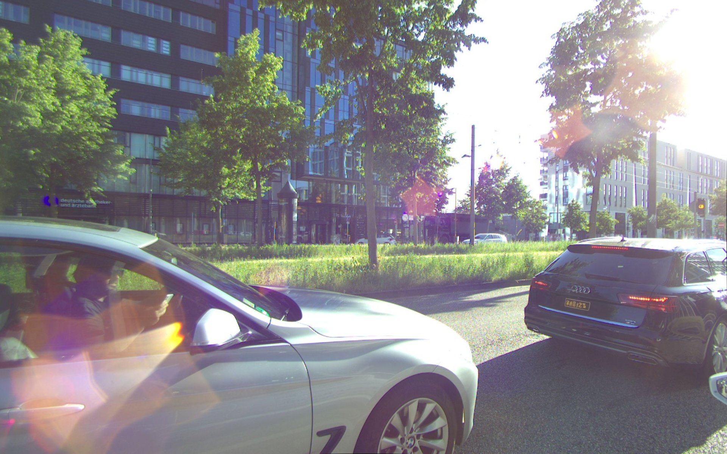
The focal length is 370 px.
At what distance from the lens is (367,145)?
9.07 m

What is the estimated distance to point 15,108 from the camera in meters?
13.6

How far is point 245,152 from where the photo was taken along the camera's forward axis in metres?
17.9

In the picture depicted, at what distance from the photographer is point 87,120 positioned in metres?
22.9

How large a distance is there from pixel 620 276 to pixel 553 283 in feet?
3.09

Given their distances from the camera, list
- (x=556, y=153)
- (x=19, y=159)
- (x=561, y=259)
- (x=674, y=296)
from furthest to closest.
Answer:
1. (x=19, y=159)
2. (x=556, y=153)
3. (x=561, y=259)
4. (x=674, y=296)

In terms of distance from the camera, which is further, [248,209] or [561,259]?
[248,209]

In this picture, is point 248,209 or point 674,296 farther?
point 248,209

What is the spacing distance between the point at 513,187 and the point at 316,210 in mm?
30948

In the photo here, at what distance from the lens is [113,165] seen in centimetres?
2755

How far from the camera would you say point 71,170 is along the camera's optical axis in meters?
23.2

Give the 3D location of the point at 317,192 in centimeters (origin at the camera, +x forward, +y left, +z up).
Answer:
(5349, 707, 522)

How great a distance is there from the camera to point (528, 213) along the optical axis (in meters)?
49.3

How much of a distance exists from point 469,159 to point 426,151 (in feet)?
17.0

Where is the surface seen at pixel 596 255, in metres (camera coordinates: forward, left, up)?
(4.34, -2.68, -0.29)

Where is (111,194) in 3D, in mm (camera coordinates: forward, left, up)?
(36633, 25009, 3360)

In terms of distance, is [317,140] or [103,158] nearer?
[317,140]

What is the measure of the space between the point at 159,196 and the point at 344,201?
24618mm

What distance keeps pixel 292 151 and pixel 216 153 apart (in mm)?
3605

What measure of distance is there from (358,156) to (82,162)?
22.9 metres

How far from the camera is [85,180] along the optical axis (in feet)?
81.3

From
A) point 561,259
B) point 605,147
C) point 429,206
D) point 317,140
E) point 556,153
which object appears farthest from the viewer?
point 429,206

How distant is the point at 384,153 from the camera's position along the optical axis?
69.9ft
